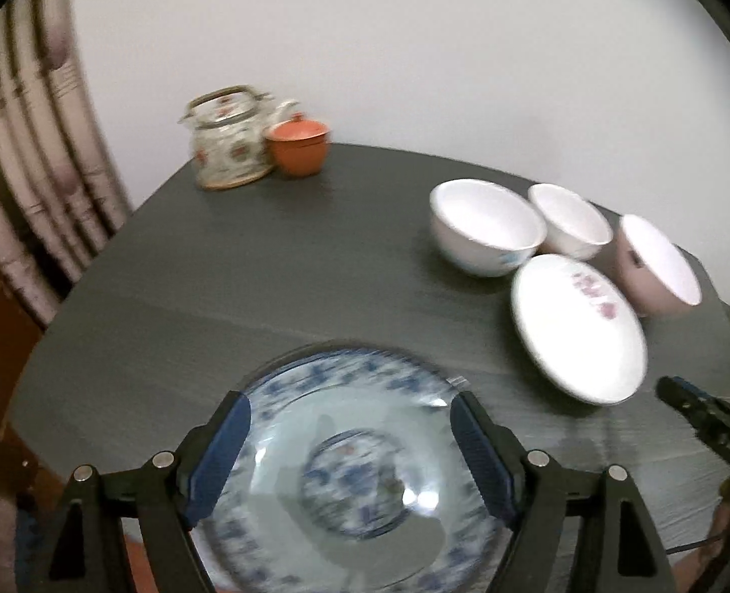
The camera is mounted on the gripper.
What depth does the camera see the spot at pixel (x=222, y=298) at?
Approx. 254mm

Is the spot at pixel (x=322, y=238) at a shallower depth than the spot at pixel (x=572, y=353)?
No

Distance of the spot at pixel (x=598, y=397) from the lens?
Approx. 185mm

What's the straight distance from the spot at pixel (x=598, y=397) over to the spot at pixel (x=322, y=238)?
Approx. 300mm

